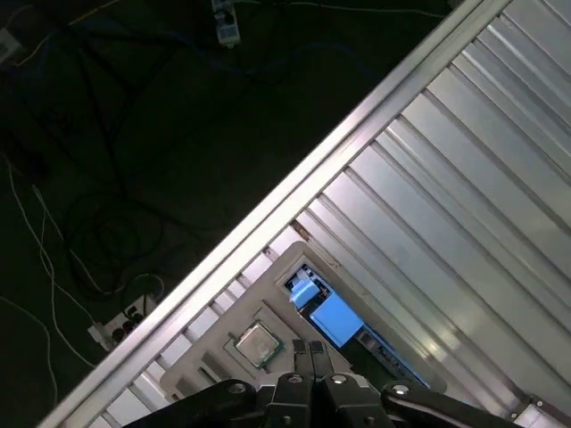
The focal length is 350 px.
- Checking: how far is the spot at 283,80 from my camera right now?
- 1.23 meters
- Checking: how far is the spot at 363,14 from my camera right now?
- 1.25 meters
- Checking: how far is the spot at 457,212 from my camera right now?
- 0.37 meters
